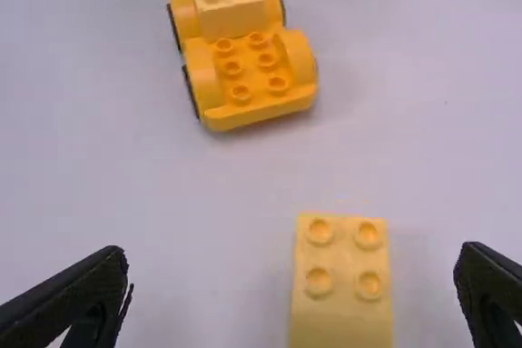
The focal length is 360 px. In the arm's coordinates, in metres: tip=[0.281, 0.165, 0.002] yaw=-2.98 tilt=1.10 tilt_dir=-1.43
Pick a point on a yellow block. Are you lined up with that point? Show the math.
Yellow block: pixel (226, 0)
Where the gripper would land if lowered straight down: (291, 284)
Error right in the image ≈ -0.032 m
Error up in the image ≈ 0.124 m
Image right, in the arm's axes = (cos(yaw), sin(yaw)) = (cos(-2.98), sin(-2.98)) = (-0.987, -0.161)
Image up, in the arm's axes = (-sin(yaw), cos(yaw)) = (0.161, -0.987)
Move = error right × image right + error up × image up = -0.032 × (-0.987, -0.161) + 0.124 × (0.161, -0.987) = (0.052, -0.117) m
Target = tip + move = (0.281, 0.165) + (0.052, -0.117) = (0.333, 0.048) m
Distance to move = √(0.052² + (-0.117)²) = 0.128 m
Lined up (within 0.02 m)? 0.128 ≥ 0.02, so no
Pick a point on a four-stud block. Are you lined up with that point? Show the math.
Four-stud block: pixel (342, 293)
Where the gripper would land if lowered straight down: (291, 284)
Error right in the image ≈ 0.016 m
Error up in the image ≈ -0.003 m
Image right, in the arm's axes = (cos(yaw), sin(yaw)) = (cos(-2.98), sin(-2.98)) = (-0.987, -0.161)
Image up, in the arm's axes = (-sin(yaw), cos(yaw)) = (0.161, -0.987)
Move = error right × image right + error up × image up = 0.016 × (-0.987, -0.161) + (-0.003) × (0.161, -0.987) = (-0.016, 0.000) m
Target = tip + move = (0.281, 0.165) + (-0.016, 0.000) = (0.265, 0.165) m
Distance to move = √((-0.016)² + 0.000²) = 0.016 m
Lined up (within 0.02 m)? 0.016 < 0.02, so yes
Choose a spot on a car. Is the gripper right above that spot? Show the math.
Car: pixel (259, 80)
Where the gripper would land if lowered straight down: (291, 284)
Error right in the image ≈ -0.015 m
Error up in the image ≈ 0.090 m
Image right, in the arm's axes = (cos(yaw), sin(yaw)) = (cos(-2.98), sin(-2.98)) = (-0.987, -0.161)
Image up, in the arm's axes = (-sin(yaw), cos(yaw)) = (0.161, -0.987)
Move = error right × image right + error up × image up = -0.015 × (-0.987, -0.161) + 0.090 × (0.161, -0.987) = (0.029, -0.086) m
Target = tip + move = (0.281, 0.165) + (0.029, -0.086) = (0.310, 0.079) m
Distance to move = √(0.029² + (-0.086)²) = 0.091 m
Lined up (within 0.02 m)? 0.091 ≥ 0.02, so no
